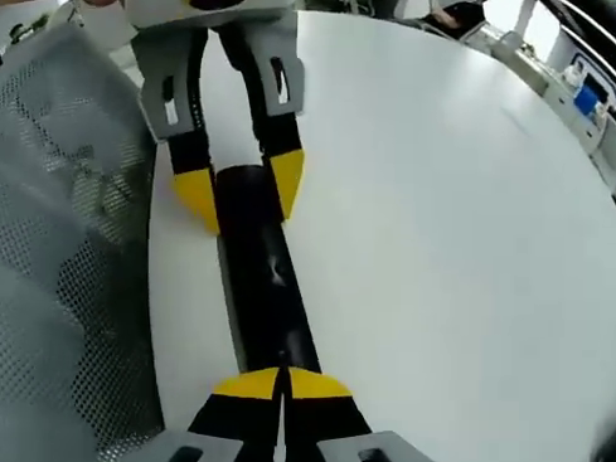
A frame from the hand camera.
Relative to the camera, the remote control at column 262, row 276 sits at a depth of 14 cm.
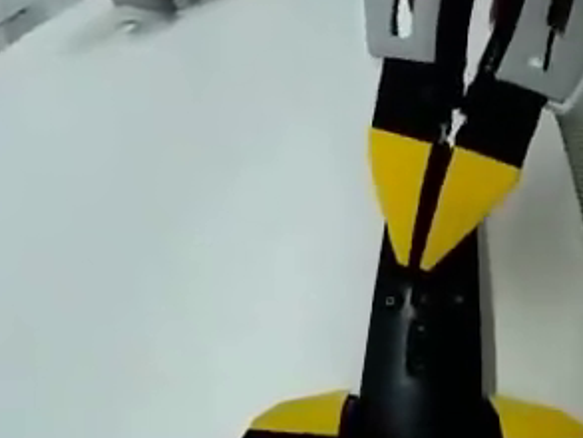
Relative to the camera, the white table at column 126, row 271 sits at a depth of 20 cm.
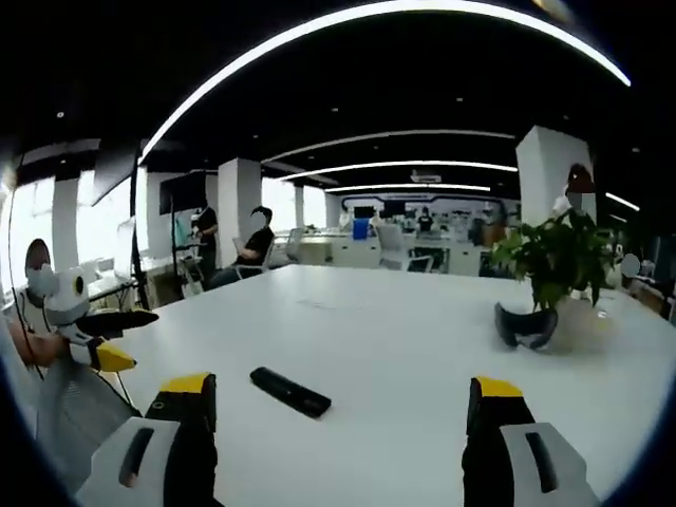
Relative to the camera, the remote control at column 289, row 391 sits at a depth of 29 cm.
